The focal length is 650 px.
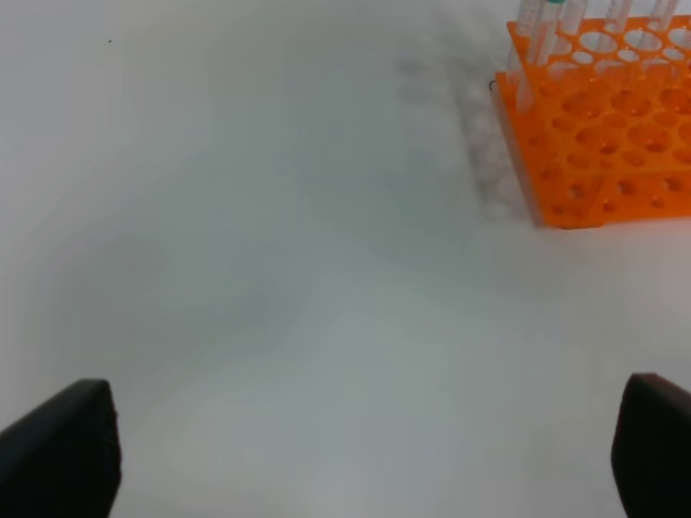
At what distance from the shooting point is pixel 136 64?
51.7 centimetres

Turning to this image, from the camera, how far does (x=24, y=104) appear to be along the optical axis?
0.49 metres

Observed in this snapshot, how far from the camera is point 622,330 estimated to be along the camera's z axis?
1.217 ft

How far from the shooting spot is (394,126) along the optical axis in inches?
18.70

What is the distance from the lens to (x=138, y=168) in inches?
17.59

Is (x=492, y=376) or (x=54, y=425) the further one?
(x=492, y=376)

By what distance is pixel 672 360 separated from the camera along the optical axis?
1.179 feet

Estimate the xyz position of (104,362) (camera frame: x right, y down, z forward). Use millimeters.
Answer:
(-134, 54, 356)

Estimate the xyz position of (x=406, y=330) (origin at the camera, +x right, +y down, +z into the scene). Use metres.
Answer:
(0.030, 0.039, 0.369)

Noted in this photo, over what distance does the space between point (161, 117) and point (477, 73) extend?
0.796 feet

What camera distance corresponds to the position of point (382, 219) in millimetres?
420

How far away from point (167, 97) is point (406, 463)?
0.33 meters

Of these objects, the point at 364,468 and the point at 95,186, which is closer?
the point at 364,468

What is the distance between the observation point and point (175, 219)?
419 millimetres

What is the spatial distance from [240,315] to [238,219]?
74 millimetres

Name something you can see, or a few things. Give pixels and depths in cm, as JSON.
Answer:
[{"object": "rack", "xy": [605, 130], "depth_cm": 38.7}]

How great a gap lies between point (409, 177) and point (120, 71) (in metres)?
0.25
